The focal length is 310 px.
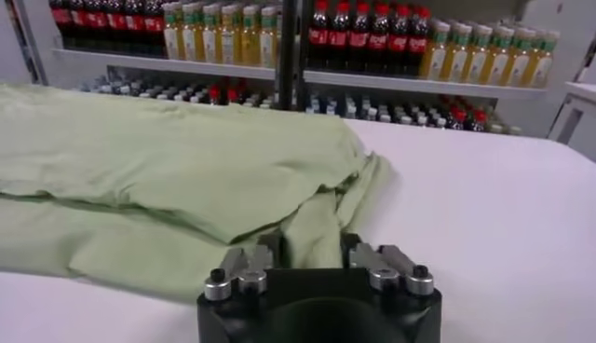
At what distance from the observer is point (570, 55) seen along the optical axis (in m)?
0.997

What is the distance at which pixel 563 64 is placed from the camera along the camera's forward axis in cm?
101.4

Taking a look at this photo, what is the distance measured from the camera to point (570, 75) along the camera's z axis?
3.234 feet
